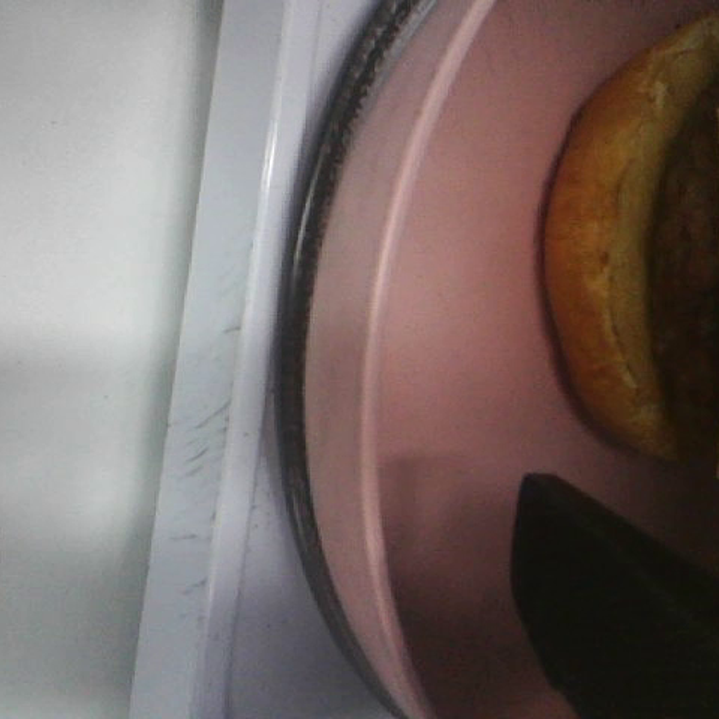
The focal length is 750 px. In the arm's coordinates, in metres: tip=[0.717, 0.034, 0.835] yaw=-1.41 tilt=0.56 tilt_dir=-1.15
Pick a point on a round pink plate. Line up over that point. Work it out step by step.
Round pink plate: pixel (451, 300)
Where the gripper would land: (86, 396)
Error right in the picture: about 0.066 m
Error up in the picture: about 0.028 m
Picture right, in the arm's axes = (cos(yaw), sin(yaw)) = (cos(-1.41), sin(-1.41)) = (0.160, -0.987)
Picture up, in the arm's axes = (-sin(yaw), cos(yaw)) = (0.987, 0.160)
Move = error right * picture right + error up * picture up = 0.066 * (0.160, -0.987) + 0.028 * (0.987, 0.160) = (0.038, -0.061) m
Goal = tip + move = (0.717, 0.034) + (0.038, -0.061) = (0.755, -0.027) m
Distance to move = sqrt(0.038^2 + (-0.061)^2) = 0.072 m
Already lined up (within 0.02 m)? 0.072 >= 0.02, so no
